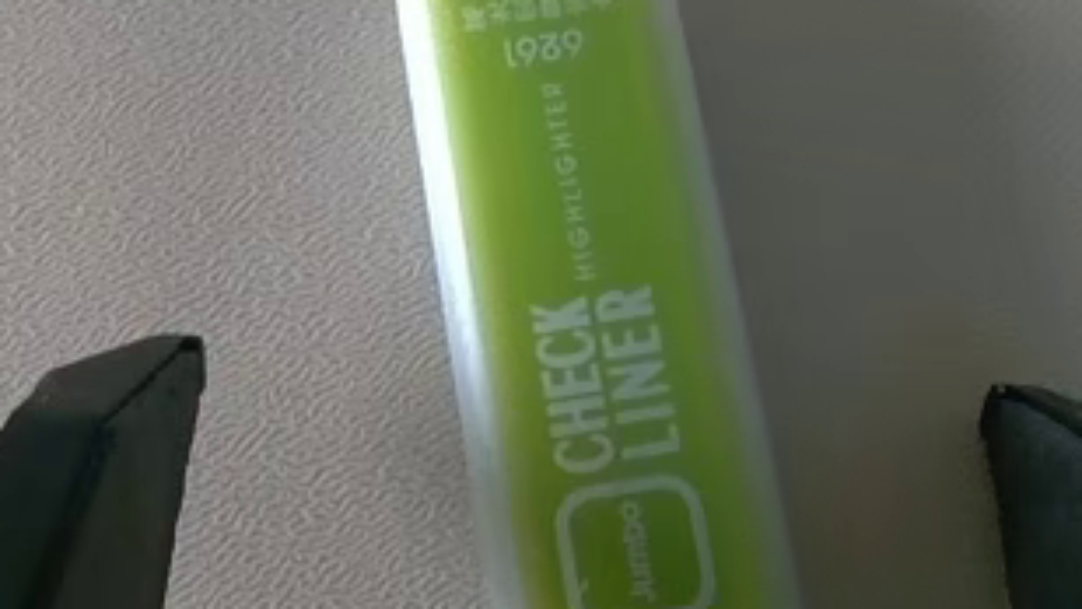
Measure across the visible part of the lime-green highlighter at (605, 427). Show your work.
Physical size ~ 2.3 cm
Edge pixels: (468, 455), (756, 398)
Size in the image = sqrt((756 - 468)**2 + (455 - 398)**2) = 294 px
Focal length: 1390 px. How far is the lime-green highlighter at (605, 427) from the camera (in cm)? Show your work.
Distance from the camera = focal length * physical size / size in the image = 1390 * 2.3 / 294 = 10.9 cm
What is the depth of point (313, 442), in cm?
12.7
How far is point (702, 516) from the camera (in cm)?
10.7
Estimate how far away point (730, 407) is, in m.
0.109
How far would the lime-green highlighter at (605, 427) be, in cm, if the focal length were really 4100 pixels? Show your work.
Distance from the camera = focal length * physical size / size in the image = 4100 * 2.3 / 294 = 32.1 cm
